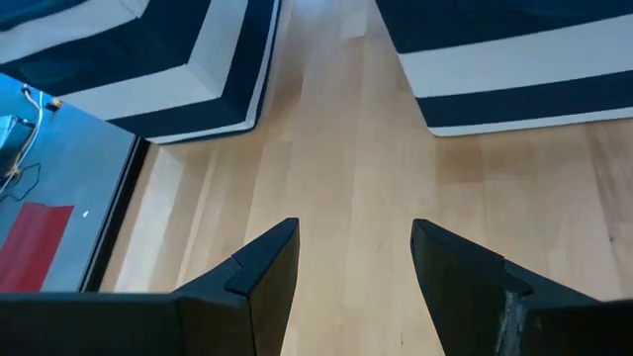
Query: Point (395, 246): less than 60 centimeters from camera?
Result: Yep
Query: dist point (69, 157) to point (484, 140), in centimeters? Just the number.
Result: 309.8
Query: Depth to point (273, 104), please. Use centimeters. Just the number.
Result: 50.5
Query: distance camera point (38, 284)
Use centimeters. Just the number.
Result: 207.8
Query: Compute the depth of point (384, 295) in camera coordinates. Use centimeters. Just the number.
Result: 33.7
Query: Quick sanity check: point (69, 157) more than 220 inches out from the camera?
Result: Nope
